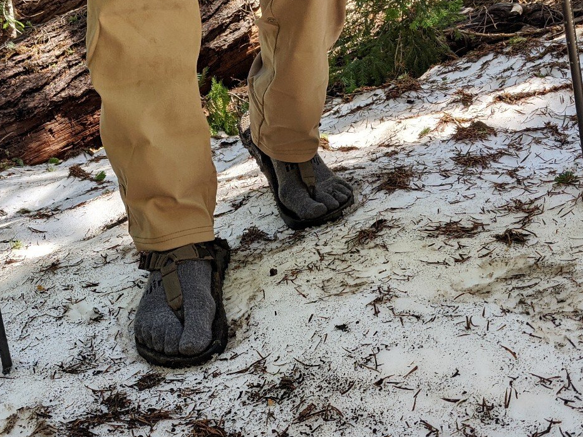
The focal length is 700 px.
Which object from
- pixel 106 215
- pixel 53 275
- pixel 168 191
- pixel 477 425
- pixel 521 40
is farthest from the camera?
pixel 521 40

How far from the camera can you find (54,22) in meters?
5.61

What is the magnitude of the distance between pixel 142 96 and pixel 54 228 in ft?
5.48

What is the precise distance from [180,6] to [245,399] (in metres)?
1.28

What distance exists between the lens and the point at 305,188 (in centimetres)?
302

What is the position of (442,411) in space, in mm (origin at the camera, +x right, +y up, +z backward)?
(409, -523, -1872)

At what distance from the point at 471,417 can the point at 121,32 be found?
5.09 feet

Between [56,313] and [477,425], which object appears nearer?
[477,425]

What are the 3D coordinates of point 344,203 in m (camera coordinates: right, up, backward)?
(0.22, 0.06, -3.00)

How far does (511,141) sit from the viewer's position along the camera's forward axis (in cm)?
338

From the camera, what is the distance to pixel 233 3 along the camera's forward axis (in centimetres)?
568

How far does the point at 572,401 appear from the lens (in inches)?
70.6

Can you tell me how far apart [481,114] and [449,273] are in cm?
160

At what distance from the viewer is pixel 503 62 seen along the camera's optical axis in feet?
14.4

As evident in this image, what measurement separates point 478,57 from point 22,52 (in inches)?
131

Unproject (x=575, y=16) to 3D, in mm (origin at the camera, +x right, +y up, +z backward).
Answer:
(1917, 1358, -4779)

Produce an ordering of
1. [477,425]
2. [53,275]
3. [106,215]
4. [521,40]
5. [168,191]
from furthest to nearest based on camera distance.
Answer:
1. [521,40]
2. [106,215]
3. [53,275]
4. [168,191]
5. [477,425]

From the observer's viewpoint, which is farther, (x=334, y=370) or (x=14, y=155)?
(x=14, y=155)

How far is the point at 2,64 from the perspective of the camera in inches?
207

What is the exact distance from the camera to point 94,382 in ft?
7.57

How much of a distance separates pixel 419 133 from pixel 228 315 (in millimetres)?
1722

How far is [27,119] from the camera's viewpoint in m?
5.19

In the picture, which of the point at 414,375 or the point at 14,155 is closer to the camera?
the point at 414,375
